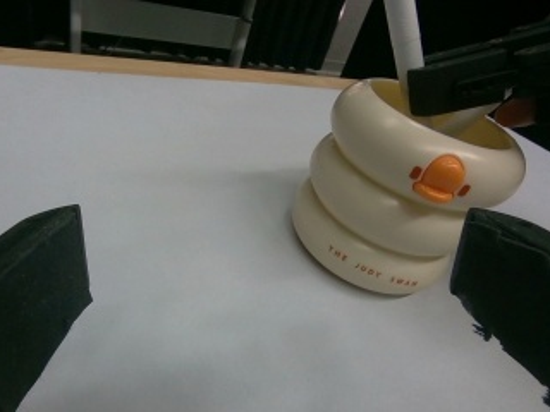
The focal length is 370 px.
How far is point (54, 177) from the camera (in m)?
0.230
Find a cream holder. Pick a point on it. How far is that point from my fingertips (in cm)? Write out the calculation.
Where the fingertips would meet: at (265, 231), depth: about 11.4 cm
Cream holder: at (401, 175), depth: about 17.2 cm
Ahead = object depth - fingertip depth = 17.2 - 11.4 = 5.8 cm
Right of the fingertips: about 6.8 cm
Down from the fingertips: about -2.2 cm
Total distance = sqrt(ahead^2 + right^2 + down^2) = sqrt(5.8^2 + 6.8^2 + (-2.2)^2) = 9.2 cm
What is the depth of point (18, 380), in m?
0.064
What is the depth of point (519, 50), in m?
0.168
